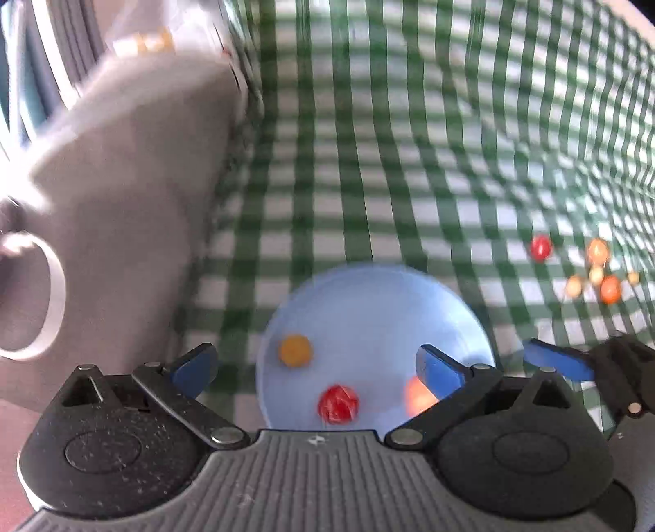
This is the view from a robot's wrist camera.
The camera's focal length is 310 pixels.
Q: In this photo, does the red fruit @ x=339, y=404 lie less than 300 mm from the point the shot was taken from? Answer yes or no.
A: yes
Q: Is the light blue plate @ x=377, y=311 more in the foreground than the yellow fruit @ x=296, y=350? Answer yes or no.
A: no
Q: Any idea how far the light blue plate @ x=377, y=311 is from the red fruit @ x=339, y=404?
A: 96 mm
Q: Say how far the yellow fruit @ x=296, y=350 is from pixel x=87, y=240.
A: 170 mm
Q: Which is nearer to us in this shot, pixel x=271, y=201 or pixel x=177, y=384?
A: pixel x=177, y=384
Q: From this vantage point, how far off is pixel x=87, y=240?
A: 147 mm
